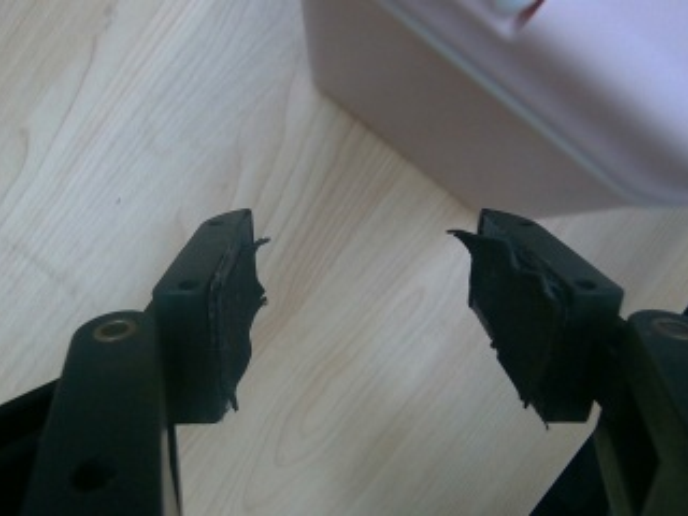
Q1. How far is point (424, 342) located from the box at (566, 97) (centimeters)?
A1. Around 16.2 centimeters.

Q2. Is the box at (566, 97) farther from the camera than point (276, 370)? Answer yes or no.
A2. No.

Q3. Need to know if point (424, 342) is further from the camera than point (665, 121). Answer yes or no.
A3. Yes.

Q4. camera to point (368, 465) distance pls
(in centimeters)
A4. It's roughly 25.9 centimeters from the lens.

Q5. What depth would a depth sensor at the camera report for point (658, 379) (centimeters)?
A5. Close to 6.4 centimeters.

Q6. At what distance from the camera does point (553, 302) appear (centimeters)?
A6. It's about 8.2 centimeters away.

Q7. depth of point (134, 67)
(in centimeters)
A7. Somewhere near 25.1 centimeters.

